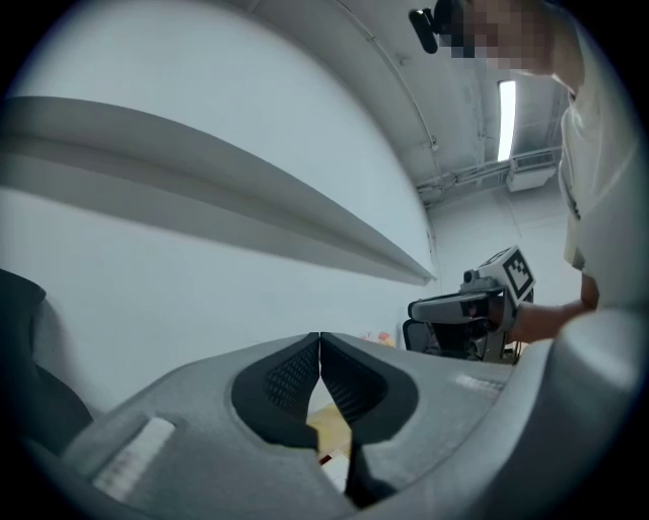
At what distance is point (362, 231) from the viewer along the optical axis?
64.5 centimetres

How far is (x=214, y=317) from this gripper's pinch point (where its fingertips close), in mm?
347

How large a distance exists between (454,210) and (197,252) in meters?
3.96

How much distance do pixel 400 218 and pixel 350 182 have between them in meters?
0.63

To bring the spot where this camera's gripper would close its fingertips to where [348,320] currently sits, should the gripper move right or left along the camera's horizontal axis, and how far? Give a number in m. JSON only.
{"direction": "right", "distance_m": 0.103}

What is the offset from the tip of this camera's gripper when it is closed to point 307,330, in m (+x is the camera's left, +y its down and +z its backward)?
(0.063, 0.193, -0.385)

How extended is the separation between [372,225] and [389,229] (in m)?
0.23

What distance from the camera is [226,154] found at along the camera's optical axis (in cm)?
25.5

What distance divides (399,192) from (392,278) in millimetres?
741

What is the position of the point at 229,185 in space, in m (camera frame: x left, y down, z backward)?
(0.255, -0.199, -0.354)

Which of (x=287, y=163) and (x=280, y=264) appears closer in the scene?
(x=287, y=163)

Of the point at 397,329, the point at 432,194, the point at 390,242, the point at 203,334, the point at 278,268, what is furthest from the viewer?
the point at 432,194

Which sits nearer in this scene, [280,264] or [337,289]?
[280,264]

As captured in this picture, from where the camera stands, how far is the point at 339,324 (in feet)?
2.01

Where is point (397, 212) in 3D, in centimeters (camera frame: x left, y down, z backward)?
(-49.8, -31.3, -96.2)

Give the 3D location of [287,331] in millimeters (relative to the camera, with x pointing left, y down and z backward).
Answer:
(113, 227, -443)

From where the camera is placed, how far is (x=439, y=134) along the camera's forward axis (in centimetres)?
146.4

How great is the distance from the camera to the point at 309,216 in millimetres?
543

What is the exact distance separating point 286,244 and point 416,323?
1.15m

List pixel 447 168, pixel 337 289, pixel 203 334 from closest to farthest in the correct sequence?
pixel 203 334 → pixel 337 289 → pixel 447 168

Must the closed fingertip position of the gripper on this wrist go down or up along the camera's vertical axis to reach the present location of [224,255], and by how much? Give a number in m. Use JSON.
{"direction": "up", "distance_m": 0.062}

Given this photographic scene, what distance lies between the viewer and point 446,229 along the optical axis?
8.766 ft

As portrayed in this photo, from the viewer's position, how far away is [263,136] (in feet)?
0.94

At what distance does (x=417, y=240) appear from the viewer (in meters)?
1.39

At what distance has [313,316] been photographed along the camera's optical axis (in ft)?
1.73

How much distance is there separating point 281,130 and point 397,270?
1.25 metres
